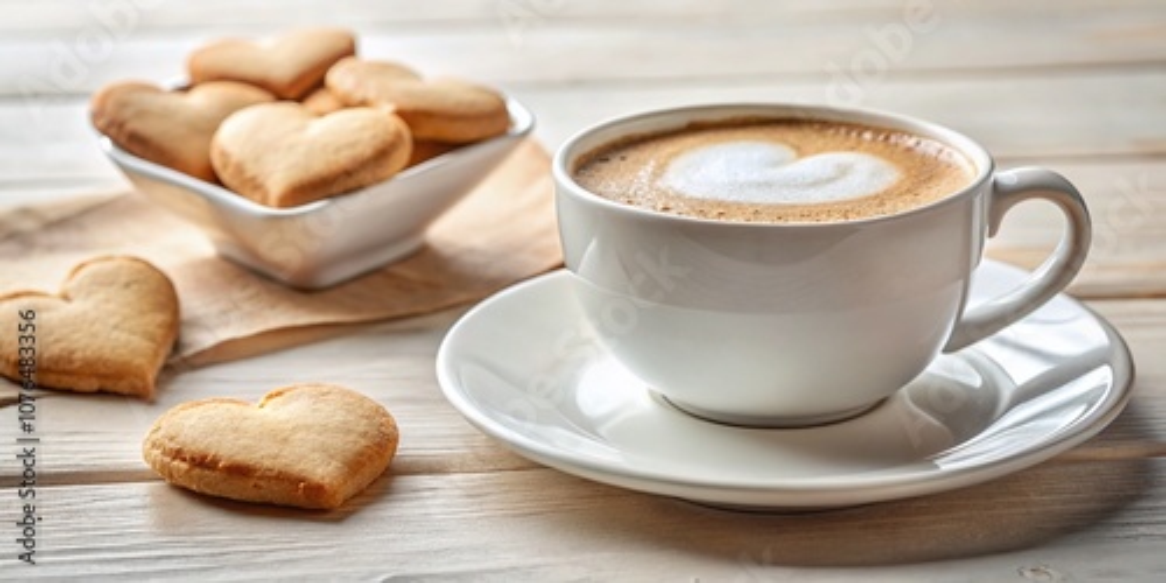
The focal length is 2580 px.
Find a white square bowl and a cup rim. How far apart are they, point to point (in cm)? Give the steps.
White square bowl: at (329, 220), depth ≈ 68.2 cm
Cup rim: at (756, 110), depth ≈ 64.5 cm
Difference in the image plane ≈ 11.4 cm
Depth difference = 68.2 − 64.5 = 3.7 cm
Distance = √(difference in the image plane² + depth difference²) = √(11.4² + 3.7²) = 12.0 cm
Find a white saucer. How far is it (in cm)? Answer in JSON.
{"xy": [787, 467], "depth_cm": 56.4}
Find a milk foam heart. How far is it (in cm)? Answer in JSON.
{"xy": [775, 173], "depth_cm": 60.2}
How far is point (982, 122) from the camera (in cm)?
83.1
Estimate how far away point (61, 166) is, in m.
0.80
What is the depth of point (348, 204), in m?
0.68
